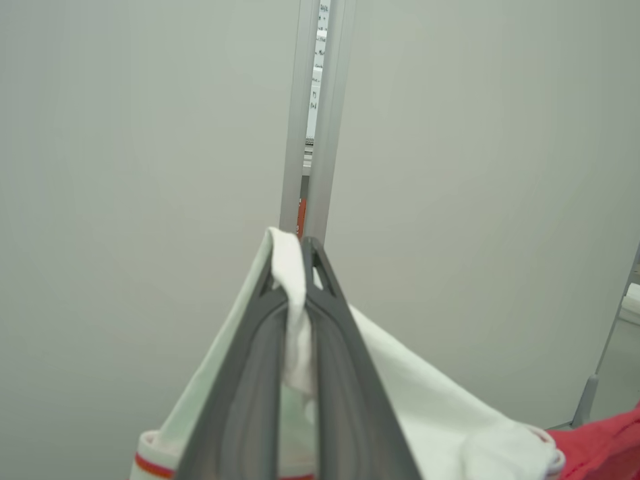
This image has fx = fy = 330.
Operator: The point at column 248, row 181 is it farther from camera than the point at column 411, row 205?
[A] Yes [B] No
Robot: B
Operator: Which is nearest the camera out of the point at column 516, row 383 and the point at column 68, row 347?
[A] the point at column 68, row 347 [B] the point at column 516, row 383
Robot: A
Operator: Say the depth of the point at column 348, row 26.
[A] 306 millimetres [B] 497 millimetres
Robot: B
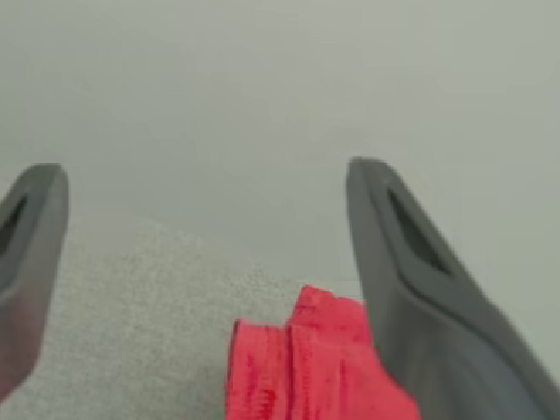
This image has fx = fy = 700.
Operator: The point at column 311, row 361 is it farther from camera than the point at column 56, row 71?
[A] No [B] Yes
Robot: A
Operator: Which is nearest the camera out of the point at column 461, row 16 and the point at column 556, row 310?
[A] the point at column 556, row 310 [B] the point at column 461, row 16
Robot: B
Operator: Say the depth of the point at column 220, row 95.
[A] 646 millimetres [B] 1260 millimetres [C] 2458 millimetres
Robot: A
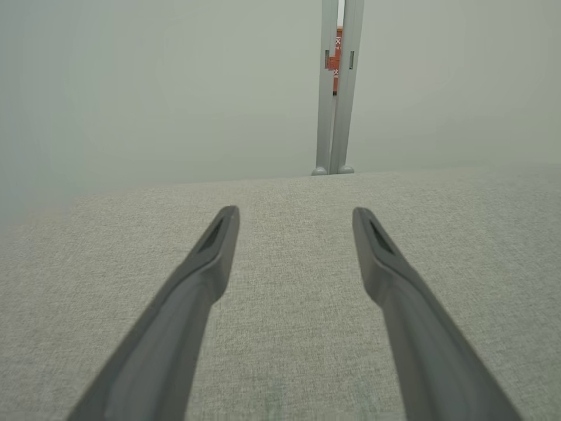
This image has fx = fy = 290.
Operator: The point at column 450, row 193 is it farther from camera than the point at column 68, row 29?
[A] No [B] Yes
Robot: A
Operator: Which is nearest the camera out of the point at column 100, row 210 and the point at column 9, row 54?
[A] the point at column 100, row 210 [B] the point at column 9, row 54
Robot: A
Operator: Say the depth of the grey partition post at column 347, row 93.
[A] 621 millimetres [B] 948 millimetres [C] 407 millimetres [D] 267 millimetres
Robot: A
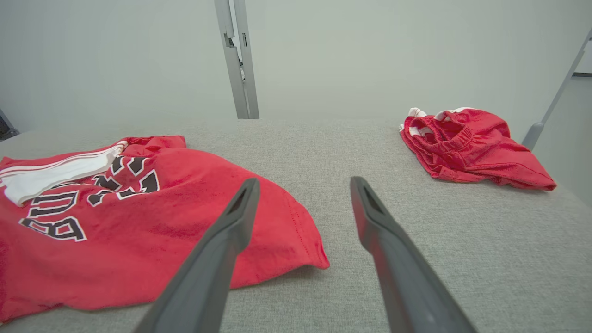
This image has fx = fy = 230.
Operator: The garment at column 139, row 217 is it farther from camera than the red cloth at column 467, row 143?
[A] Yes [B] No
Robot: B
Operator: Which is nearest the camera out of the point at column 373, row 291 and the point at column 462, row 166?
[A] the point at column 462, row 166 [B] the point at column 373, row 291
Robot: B
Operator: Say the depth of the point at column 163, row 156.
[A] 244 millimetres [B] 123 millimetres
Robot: A
